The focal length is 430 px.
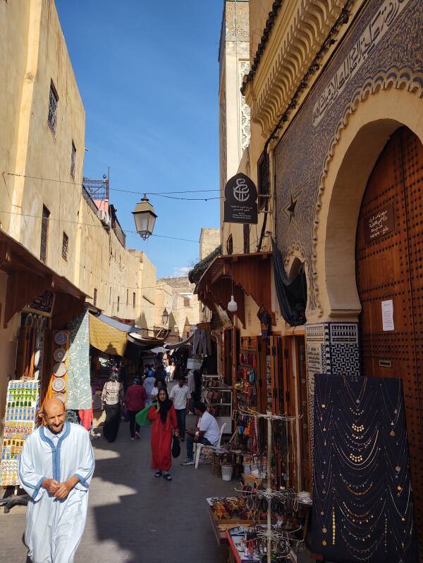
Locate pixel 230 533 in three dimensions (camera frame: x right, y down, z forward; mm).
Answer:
(171, 2309, 3900)

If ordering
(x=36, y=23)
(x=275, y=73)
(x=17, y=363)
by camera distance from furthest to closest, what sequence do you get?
(x=36, y=23) → (x=17, y=363) → (x=275, y=73)

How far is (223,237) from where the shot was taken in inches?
536

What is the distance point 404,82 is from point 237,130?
1013cm

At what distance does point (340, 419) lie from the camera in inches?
128

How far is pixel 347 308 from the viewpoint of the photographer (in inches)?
166

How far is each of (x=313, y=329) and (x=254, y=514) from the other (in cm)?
193

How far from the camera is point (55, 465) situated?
3.25 meters

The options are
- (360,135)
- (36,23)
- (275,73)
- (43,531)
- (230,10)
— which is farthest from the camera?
(230,10)

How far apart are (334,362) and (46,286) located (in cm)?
397

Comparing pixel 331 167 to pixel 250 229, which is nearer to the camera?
pixel 331 167

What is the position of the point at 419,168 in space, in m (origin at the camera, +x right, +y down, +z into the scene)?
(1.64, -0.89, 3.34)

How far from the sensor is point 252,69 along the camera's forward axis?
6789 millimetres

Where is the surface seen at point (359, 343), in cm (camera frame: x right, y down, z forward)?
(148, 62, 425)

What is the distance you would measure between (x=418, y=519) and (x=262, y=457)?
348 centimetres

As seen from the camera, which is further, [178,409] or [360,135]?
[178,409]

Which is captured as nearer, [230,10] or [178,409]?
[178,409]

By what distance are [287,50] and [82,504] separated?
5.27 m

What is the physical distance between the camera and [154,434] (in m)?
6.78

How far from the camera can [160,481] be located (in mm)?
6582

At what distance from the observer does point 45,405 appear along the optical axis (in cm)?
323

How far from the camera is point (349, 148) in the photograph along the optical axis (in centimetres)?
391

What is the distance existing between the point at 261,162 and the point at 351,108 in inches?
140
